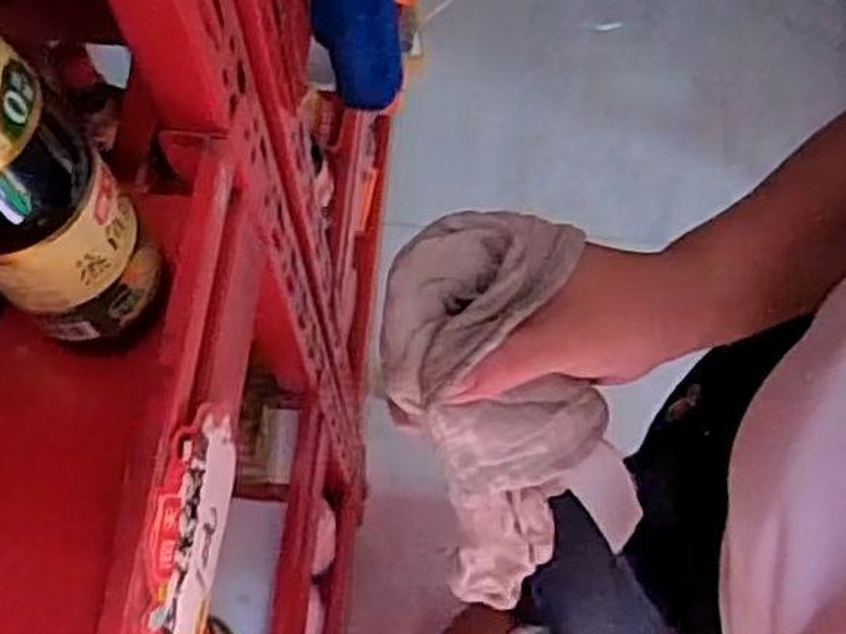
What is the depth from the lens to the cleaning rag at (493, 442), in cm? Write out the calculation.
Edge pixels: (453, 214), (508, 610)
Real span parallel to the image plane ~ 16.0 cm
Span in pixels = sqrt((508 - 453)**2 + (610 - 214)**2) = 400 px
Focal length ~ 890 px
Distance from the camera = focal length * real span / span in pixels = 890 * 16.0 / 400 = 35.6 cm
